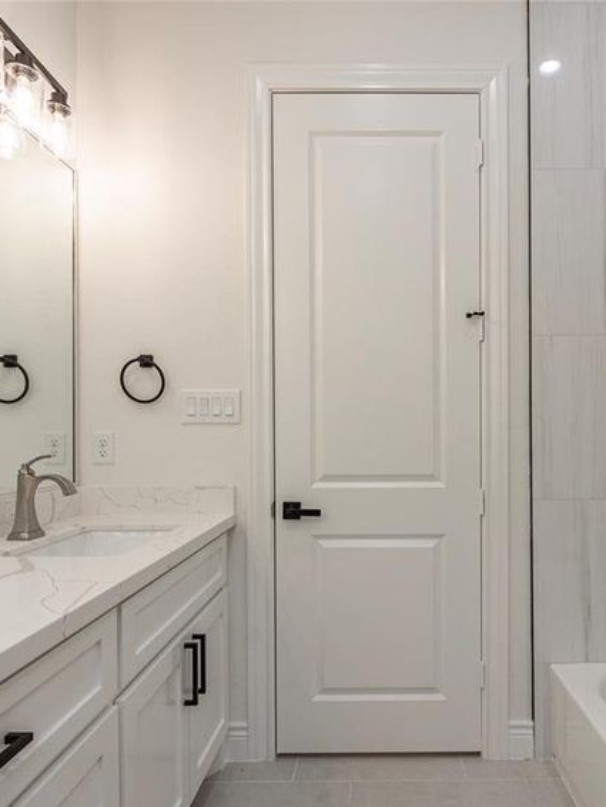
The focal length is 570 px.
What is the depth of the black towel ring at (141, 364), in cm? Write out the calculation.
Endpoints: (143, 353), (143, 404)
Actual span ~ 18.1 cm
Span in pixels = 404 - 353 = 51 px
Depth = focal length * actual span / span in pixels = 570 * 18.1 / 51 = 202.3 cm
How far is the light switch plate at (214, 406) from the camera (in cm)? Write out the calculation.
Endpoints: (181, 406), (240, 406)
Actual span ~ 21.4 cm
Span in pixels = 240 - 181 = 59 px
Depth = focal length * actual span / span in pixels = 570 * 21.4 / 59 = 206.7 cm
